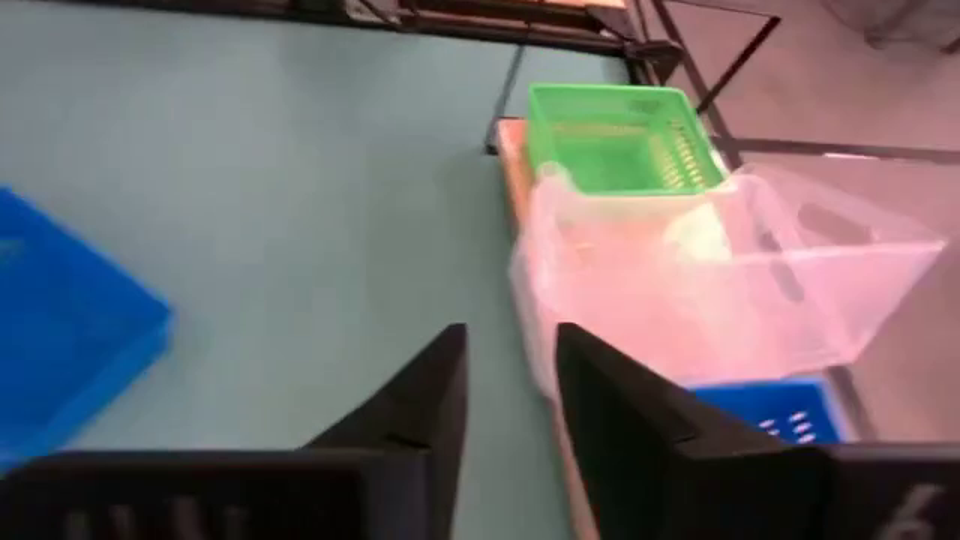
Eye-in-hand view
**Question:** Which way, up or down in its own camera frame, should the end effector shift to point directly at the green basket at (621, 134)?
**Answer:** Up from the camera's view.

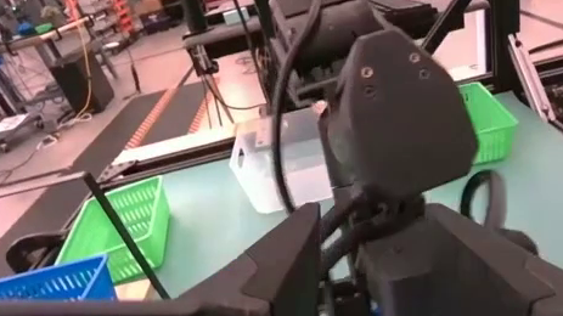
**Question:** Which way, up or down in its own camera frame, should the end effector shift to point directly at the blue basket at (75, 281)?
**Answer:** Down from the camera's view.

